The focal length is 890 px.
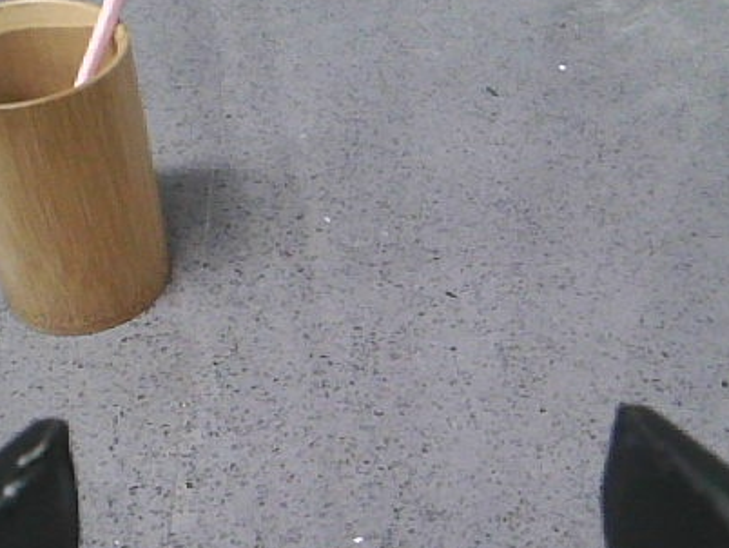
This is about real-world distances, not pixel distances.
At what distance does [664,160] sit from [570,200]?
0.068 m

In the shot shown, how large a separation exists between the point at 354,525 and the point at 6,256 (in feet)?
0.593

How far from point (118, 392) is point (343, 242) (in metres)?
0.136

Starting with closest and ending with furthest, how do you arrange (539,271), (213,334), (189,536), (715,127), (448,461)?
(189,536), (448,461), (213,334), (539,271), (715,127)

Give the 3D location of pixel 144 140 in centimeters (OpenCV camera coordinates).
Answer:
(-9.4, -5.7, 37.5)

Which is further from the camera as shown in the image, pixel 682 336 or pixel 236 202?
pixel 236 202

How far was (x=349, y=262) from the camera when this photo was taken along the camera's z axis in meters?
0.444

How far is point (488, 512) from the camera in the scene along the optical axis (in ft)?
1.153

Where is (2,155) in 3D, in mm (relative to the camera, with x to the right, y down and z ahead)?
(-134, -44, 327)

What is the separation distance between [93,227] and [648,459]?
0.301m

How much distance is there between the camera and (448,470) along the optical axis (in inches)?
14.32

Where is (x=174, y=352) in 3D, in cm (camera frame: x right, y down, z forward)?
(-8.5, 3.5, 40.2)

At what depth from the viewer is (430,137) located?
0.518m

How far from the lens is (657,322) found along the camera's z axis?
42.2cm

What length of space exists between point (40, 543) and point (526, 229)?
0.385 metres

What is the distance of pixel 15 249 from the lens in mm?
367

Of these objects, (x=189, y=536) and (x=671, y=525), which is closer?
(x=671, y=525)

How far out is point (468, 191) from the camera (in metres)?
0.483

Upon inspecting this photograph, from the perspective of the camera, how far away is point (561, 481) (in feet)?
1.187

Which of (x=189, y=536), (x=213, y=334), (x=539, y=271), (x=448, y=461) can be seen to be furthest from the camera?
(x=539, y=271)

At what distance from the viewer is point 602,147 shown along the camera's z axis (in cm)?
51.2

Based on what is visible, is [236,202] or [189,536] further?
[236,202]
